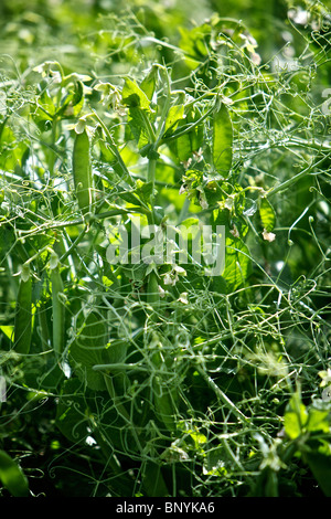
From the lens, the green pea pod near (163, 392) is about 68.9 cm away.
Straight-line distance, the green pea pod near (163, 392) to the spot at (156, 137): 22.5 cm.
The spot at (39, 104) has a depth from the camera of 78.6 cm.
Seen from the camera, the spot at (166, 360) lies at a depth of 69.5 cm.
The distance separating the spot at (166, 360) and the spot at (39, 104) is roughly 27.4 cm.
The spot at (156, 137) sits 74.5 cm from the camera.
